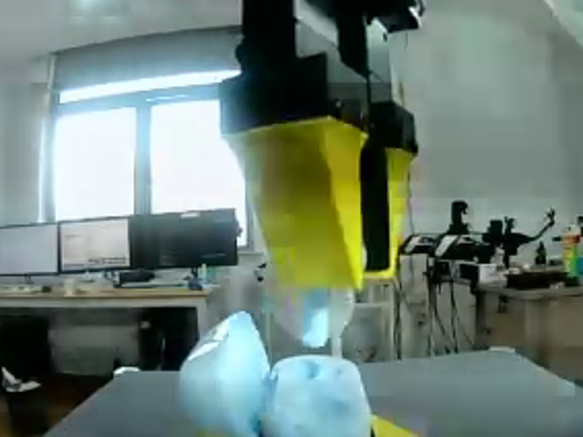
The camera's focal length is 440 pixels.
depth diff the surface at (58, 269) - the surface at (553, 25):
-0.40 m
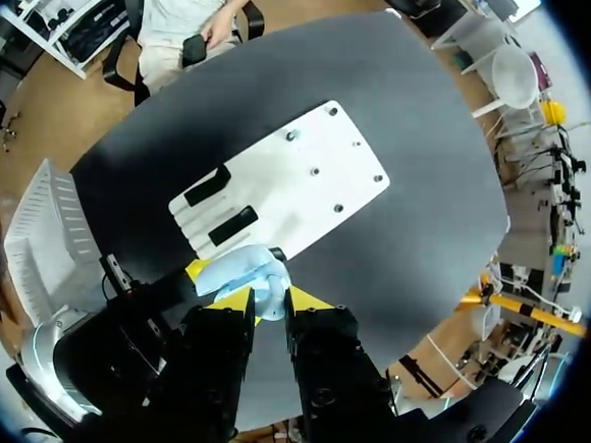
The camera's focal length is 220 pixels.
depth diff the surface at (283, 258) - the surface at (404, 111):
-0.07 m
